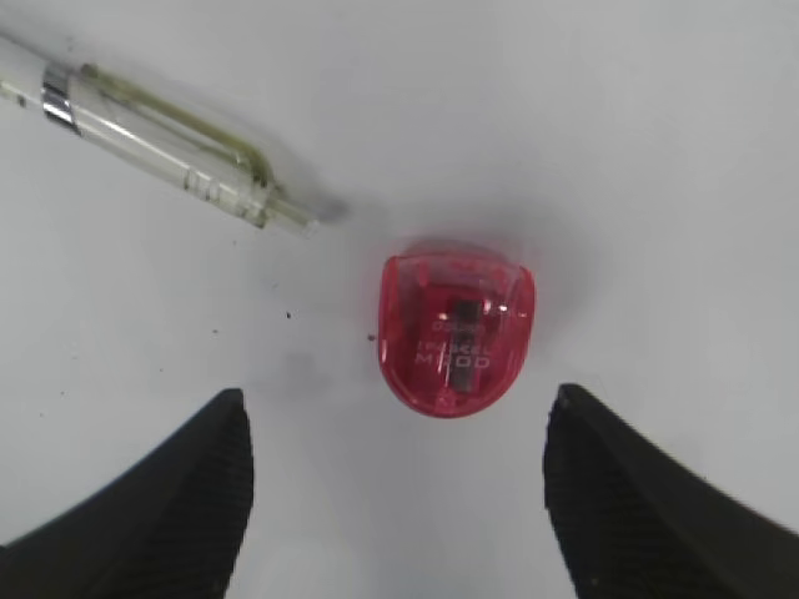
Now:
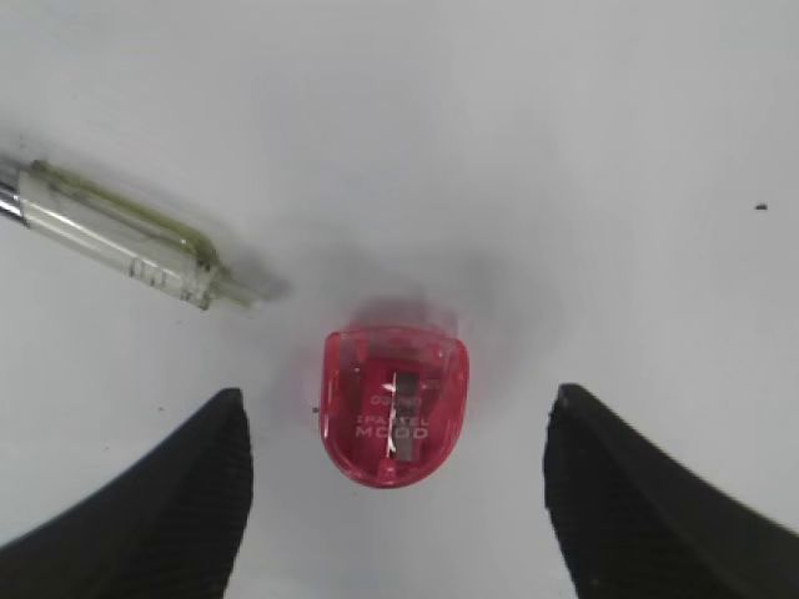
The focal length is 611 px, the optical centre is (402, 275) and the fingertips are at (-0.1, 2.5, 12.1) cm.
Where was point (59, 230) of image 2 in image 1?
[110, 138]
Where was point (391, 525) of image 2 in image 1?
[446, 456]
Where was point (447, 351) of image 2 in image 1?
[511, 279]
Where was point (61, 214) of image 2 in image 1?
[113, 121]
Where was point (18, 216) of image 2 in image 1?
[68, 122]
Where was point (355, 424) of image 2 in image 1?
[414, 351]
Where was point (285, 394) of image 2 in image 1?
[340, 320]
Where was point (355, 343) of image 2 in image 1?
[415, 268]
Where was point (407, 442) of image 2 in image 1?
[468, 371]
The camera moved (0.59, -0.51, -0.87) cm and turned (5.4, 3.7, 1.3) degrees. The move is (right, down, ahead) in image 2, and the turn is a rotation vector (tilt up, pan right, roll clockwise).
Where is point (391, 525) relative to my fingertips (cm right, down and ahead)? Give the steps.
In image 1: (446, 456)
Lens distortion: small
Without the rotation = (446, 456) rotated by (-5.4, -3.7, -1.3) degrees = (412, 519)
Parallax in x = 412 − 391 = 21 px
Pixels from centre = 412 − 402 = 10 px
Depth = (focal length × move right − pixels from centre × move ahead) / parallax = (611 × 0.59 − 10 × (-0.87)) / 21 = (360.49 − (-8.7)) / 21 = 369.19 / 21 = 17.6 cm
Right of the camera = (x − centre x) × depth / focal length = (391 − 402) × 17.6 / 611 = -0.3 cm
Down from the camera = (y − centre y) × depth / focal length = (525 − 275) × 17.6 / 611 = 7.2 cm
From the fingertips = (right, down, depth) − fingertips = (-0.3, 7.2, 17.6) − (-0.1, 2.5, 12.1) = (-0.2, 4.7, 5.5) cm
If I closed now, would that point be between the fingertips? no
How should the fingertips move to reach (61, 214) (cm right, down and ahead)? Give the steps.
In image 1: (113, 121)
Lens distortion: small
Without the rotation = (113, 121) rotated by (-5.4, -3.7, -1.3) degrees = (66, 184)
Parallax in y = 184 − 214 = -30 px
Pixels from centre = 184 − 275 = -91 px
Depth = (focal length × move down − pixels from centre × move ahead) / parallax = (611 × (-0.51) − (-91) × (-0.87)) / (-30) = (-311.61 − 79.17) / (-30) = -390.78 / (-30) = 13.0 cm
Right of the camera = (x − centre x) × depth / focal length = (61 − 402) × 13.0 / 611 = -7.3 cm
Down from the camera = (y − centre y) × depth / focal length = (214 − 275) × 13.0 / 611 = -1.3 cm
From the fingertips = (right, down, depth) − fingertips = (-7.3, -1.3, 13.0) − (-0.1, 2.5, 12.1) = (-7.2, -3.8, 0.9) cm
If I closed now, would that point be between the fingertips? no
